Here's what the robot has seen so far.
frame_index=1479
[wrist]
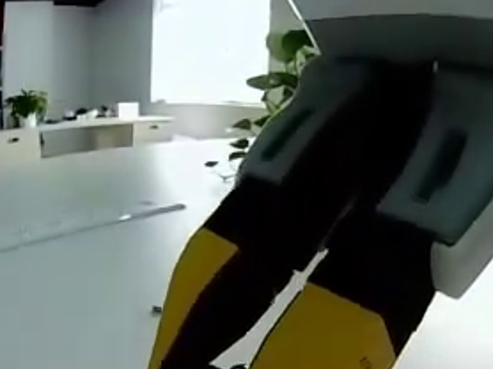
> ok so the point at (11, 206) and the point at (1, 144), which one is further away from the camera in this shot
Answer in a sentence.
My answer is the point at (1, 144).
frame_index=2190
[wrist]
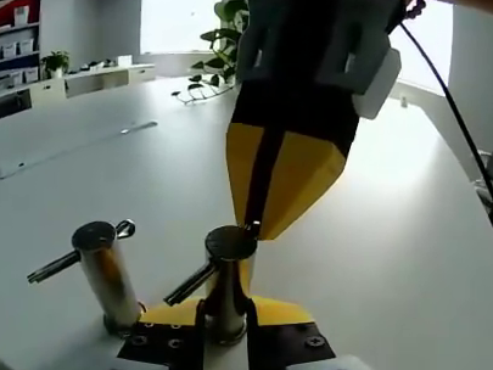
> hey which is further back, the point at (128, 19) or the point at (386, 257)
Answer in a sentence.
The point at (128, 19), it's more distant.
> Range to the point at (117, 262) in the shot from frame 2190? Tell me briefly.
9.1 cm, roughly.
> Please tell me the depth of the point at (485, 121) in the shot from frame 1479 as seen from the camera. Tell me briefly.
About 8.7 cm from the camera.
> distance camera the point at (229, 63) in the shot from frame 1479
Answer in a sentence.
It's about 350.5 cm away.
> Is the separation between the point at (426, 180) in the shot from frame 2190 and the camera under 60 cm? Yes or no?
Yes
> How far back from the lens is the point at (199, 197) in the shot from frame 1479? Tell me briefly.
Close to 52.6 cm.
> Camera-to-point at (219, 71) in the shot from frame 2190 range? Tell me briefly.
64.4 cm or so.
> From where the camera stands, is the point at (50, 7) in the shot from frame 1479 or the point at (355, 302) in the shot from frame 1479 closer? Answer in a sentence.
I'd say the point at (355, 302) in the shot from frame 1479.
